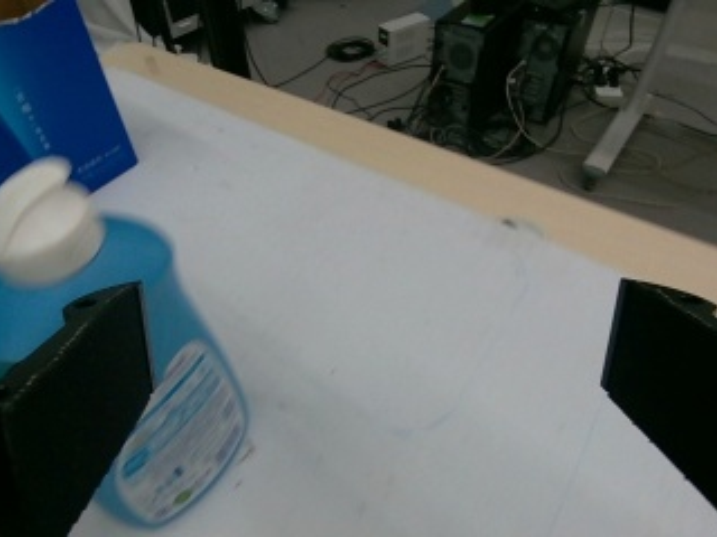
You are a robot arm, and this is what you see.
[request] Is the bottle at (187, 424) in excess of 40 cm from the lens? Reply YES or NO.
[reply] NO
